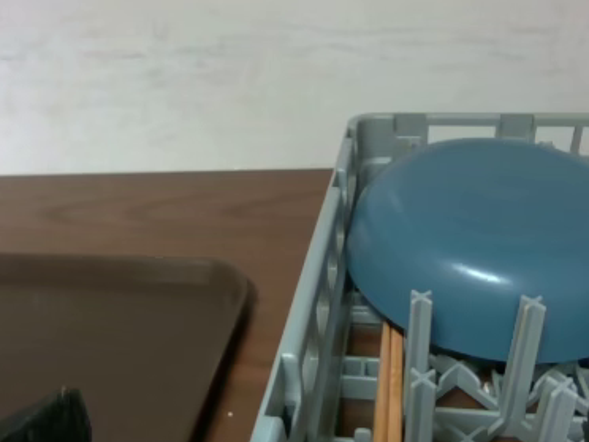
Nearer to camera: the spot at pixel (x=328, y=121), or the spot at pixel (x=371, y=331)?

spot at pixel (x=371, y=331)

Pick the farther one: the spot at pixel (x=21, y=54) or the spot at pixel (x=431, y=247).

spot at pixel (x=21, y=54)

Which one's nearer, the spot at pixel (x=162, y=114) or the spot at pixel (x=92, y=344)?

spot at pixel (x=92, y=344)

